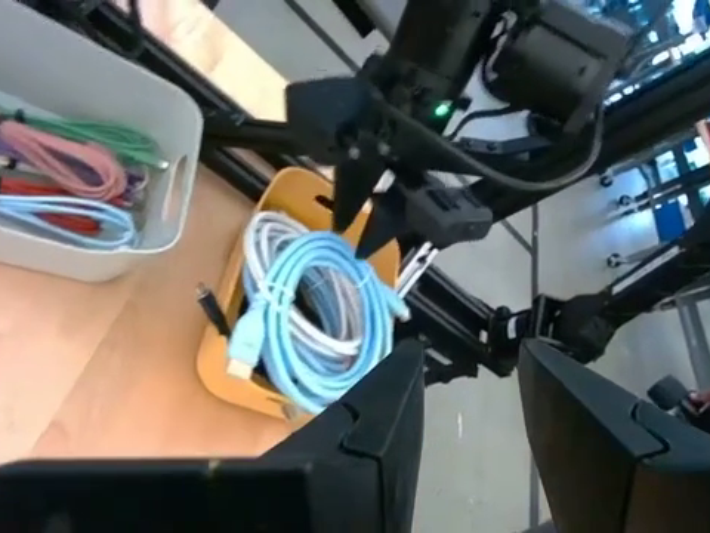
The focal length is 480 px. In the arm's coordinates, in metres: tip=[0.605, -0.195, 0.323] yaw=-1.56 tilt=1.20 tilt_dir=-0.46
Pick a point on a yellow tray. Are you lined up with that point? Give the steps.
Yellow tray: at (298, 185)
Where the gripper would land, going straight down: (34, 512)
Gap right in the picture ≈ 0.075 m
Gap up in the picture ≈ 0.272 m
Picture right, in the arm's axes = (cos(yaw), sin(yaw)) = (cos(-1.56), sin(-1.56)) = (0.011, -1.000)
Picture up, in the arm's axes = (-sin(yaw), cos(yaw)) = (1.000, 0.011)
Move = gap right * picture right + gap up * picture up = 0.075 * (0.011, -1.000) + 0.272 * (1.000, 0.011) = (0.273, -0.072) m
Target = tip + move = (0.605, -0.195) + (0.273, -0.072) = (0.878, -0.267) m
Length of the move = sqrt(0.273^2 + (-0.072)^2) = 0.282 m
Lined up (within 0.02 m)? 0.282 >= 0.02, so no
